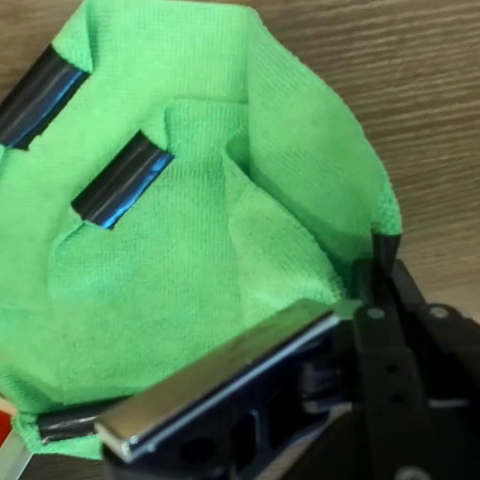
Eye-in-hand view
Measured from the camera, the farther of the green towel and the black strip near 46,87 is the green towel.
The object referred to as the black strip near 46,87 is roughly 4.5 cm long.
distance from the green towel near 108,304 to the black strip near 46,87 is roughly 9.8 cm
